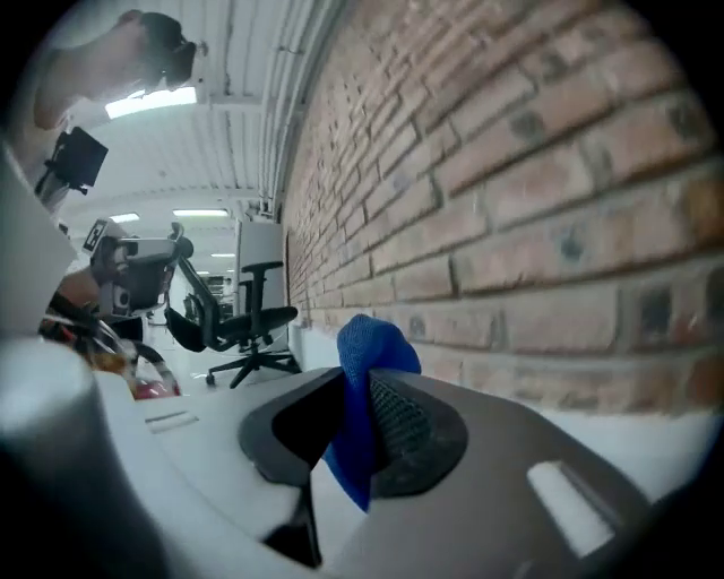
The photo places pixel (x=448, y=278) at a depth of 8 in.
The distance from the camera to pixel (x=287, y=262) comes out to 70 in.
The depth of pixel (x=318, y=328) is 30 in.
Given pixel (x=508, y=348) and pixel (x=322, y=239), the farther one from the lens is pixel (x=322, y=239).
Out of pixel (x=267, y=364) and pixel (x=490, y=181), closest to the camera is pixel (x=490, y=181).
